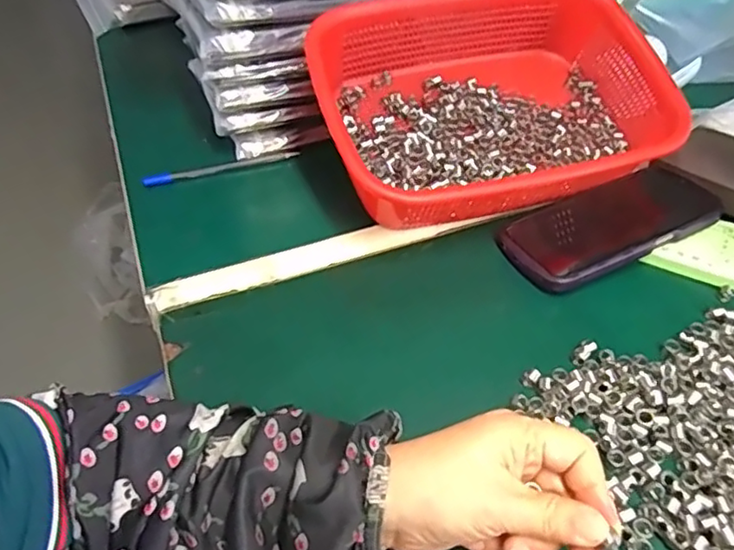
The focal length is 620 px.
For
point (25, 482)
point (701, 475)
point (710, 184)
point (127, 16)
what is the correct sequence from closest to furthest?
point (25, 482), point (701, 475), point (710, 184), point (127, 16)

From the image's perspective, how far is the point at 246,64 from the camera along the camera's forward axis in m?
0.553

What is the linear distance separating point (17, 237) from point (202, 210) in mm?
1510

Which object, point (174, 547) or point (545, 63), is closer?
point (174, 547)

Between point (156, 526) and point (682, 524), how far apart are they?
0.264 m

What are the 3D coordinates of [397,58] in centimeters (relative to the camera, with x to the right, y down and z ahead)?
(2.9, -20.3, 58.1)

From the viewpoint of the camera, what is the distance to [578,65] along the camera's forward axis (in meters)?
0.605

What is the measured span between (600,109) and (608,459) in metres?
0.352

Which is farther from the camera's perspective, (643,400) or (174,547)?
(643,400)

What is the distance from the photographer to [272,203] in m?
0.656

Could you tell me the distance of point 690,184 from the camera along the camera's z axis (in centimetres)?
51.0

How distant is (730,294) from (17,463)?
1.490ft

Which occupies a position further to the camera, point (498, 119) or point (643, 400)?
point (498, 119)

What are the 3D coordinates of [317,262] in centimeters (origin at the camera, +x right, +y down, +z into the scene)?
(-3.9, -1.0, 48.1)

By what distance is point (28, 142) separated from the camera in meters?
1.972

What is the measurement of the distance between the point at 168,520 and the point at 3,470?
0.073 m

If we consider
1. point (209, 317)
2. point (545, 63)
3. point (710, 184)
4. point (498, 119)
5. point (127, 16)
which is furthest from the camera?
point (127, 16)

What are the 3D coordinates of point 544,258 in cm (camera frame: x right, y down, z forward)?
(14.1, -1.3, 49.0)

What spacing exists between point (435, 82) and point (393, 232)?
165 mm

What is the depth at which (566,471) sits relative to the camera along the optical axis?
286mm

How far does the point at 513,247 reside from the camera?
480mm

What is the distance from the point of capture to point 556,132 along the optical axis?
54.9 centimetres

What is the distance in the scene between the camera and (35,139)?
6.484ft
